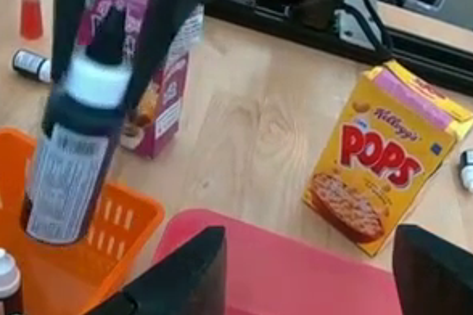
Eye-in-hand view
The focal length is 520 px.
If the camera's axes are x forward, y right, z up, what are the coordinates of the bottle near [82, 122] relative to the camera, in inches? (8.5, -2.9, 0.6)
